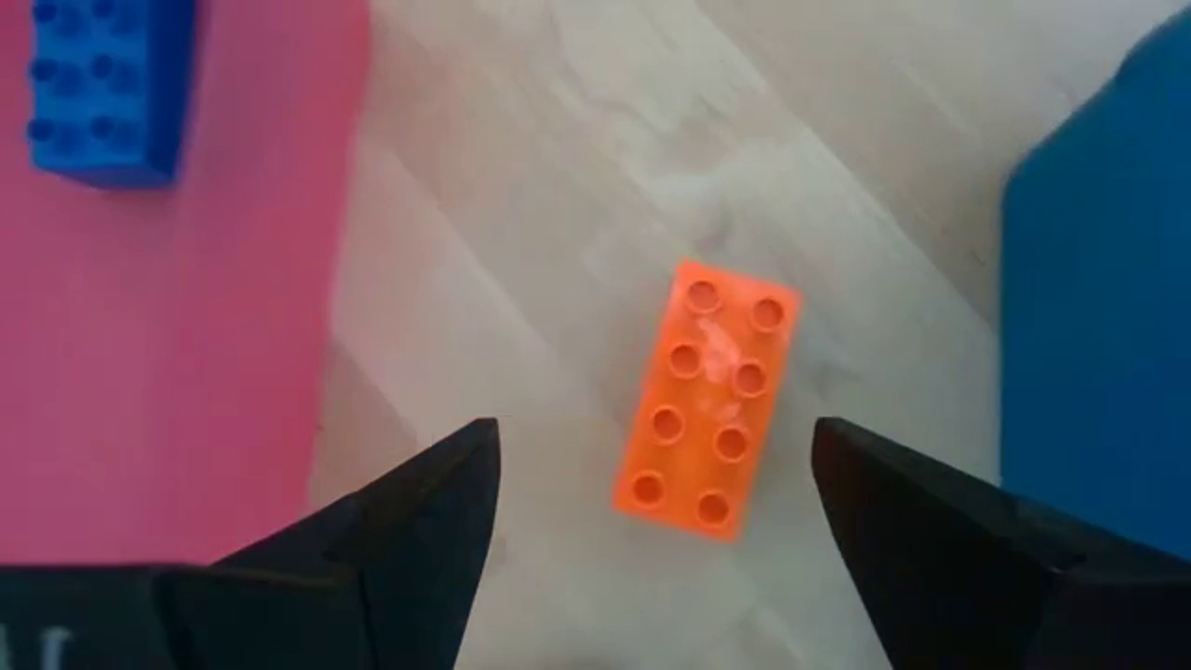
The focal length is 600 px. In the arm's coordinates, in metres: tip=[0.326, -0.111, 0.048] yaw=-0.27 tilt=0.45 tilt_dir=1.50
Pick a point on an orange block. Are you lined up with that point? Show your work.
Orange block: pixel (717, 399)
Going straight down, the gripper lands at: (656, 428)
Error right in the image ≈ 0.015 m
Error up in the image ≈ 0.006 m
Image right, in the arm's axes = (cos(yaw), sin(yaw)) = (cos(-0.27), sin(-0.27)) = (0.964, -0.267)
Image up, in the arm's axes = (-sin(yaw), cos(yaw)) = (0.267, 0.964)
Move = error right * image right + error up * image up = 0.015 * (0.964, -0.267) + 0.006 * (0.267, 0.964) = (0.016, 0.002) m
Goal = tip + move = (0.326, -0.111) + (0.016, 0.002) = (0.342, -0.109) m
Distance to move = sqrt(0.016^2 + 0.002^2) = 0.016 m
Lined up (within 0.02 m)? 0.016 < 0.02, so yes
